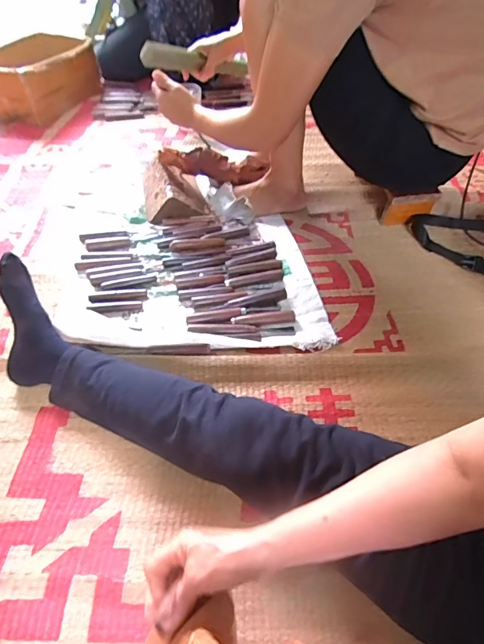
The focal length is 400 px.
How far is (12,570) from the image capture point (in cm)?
48.6

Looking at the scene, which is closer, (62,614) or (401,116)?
(62,614)

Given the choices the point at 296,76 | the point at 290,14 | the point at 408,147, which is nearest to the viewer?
the point at 290,14

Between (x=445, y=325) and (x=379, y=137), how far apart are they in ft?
1.156

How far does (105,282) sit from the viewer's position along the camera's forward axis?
2.535 feet

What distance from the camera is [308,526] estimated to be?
1.210 feet

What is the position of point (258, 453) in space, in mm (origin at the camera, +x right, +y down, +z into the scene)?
(19, 157, 476)

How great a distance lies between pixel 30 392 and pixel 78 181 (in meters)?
0.580

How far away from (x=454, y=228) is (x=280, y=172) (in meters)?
0.397

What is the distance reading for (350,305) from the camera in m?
0.747

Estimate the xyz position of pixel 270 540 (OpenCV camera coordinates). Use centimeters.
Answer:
(2.7, 20.6, 37.4)

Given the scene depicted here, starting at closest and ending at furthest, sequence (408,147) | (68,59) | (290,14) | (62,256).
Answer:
1. (290,14)
2. (408,147)
3. (62,256)
4. (68,59)

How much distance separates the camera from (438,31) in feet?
1.901

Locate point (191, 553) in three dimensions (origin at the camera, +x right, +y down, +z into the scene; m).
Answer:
(-0.048, 0.223, 0.382)

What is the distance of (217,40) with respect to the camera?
85.1cm

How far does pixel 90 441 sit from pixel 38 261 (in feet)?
1.414

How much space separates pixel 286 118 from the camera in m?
0.695

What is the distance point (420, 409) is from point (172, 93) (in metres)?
0.741

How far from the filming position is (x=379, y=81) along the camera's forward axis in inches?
24.45

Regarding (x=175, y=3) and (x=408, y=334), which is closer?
(x=408, y=334)

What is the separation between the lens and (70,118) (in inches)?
46.47

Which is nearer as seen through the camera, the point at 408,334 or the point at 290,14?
the point at 290,14

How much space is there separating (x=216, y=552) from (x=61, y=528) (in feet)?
0.848
